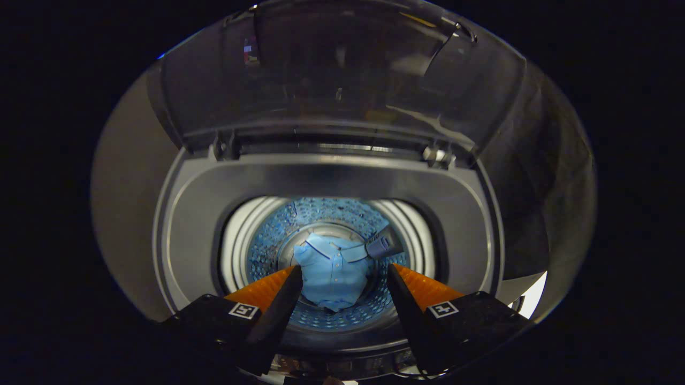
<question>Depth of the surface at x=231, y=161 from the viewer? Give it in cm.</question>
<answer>11.8</answer>
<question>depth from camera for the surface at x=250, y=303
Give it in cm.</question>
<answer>7.6</answer>
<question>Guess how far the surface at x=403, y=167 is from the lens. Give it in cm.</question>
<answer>13.7</answer>
